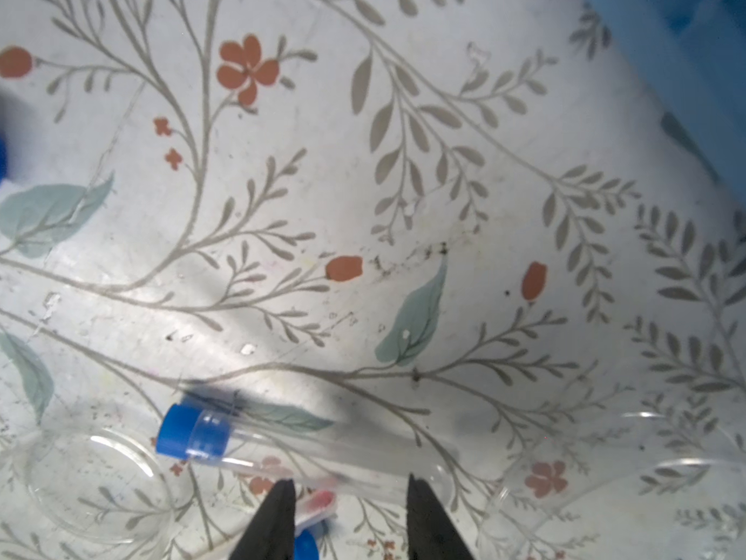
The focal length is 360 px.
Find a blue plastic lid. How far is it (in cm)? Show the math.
Position in the image: (195, 429)
Opposite edges: (160, 427), (228, 440)
Size in pixels = √((228 − 160)² + (440 − 427)²) = 69 px
Real size ≈ 1.7 cm
Distance from the camera = focal length × real size ÷ size in pixels = 360 × 1.7 ÷ 69 = 8.9 cm
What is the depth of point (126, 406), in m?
0.11
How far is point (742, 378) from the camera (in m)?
0.11
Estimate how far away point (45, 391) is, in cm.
10.5
